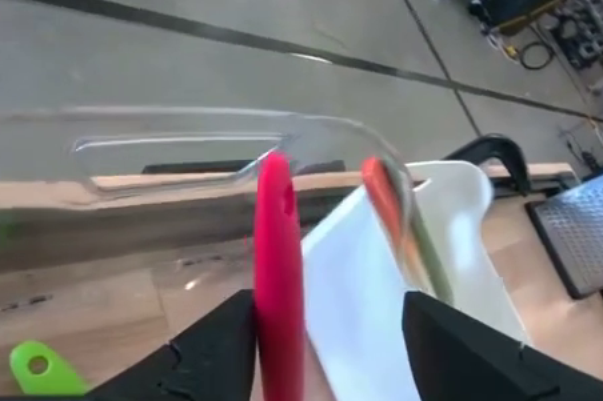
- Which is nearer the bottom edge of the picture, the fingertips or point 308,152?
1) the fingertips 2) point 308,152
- 1) the fingertips
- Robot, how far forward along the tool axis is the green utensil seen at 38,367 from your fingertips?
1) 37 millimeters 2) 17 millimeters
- 1) 37 millimeters
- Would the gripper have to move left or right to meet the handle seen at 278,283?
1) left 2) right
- 1) left
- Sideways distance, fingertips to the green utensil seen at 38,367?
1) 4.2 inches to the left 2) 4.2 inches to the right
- 1) 4.2 inches to the left
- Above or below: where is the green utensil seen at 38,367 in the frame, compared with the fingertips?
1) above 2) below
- 2) below
